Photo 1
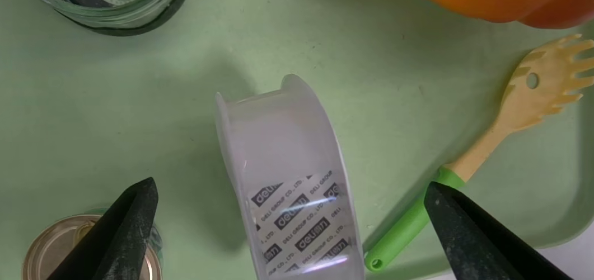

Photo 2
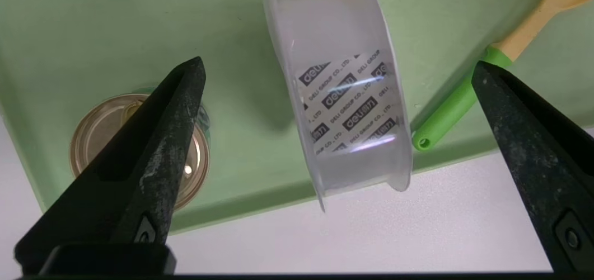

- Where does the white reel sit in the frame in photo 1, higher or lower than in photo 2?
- lower
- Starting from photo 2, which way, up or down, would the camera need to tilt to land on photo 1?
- up
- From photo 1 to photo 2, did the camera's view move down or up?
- down
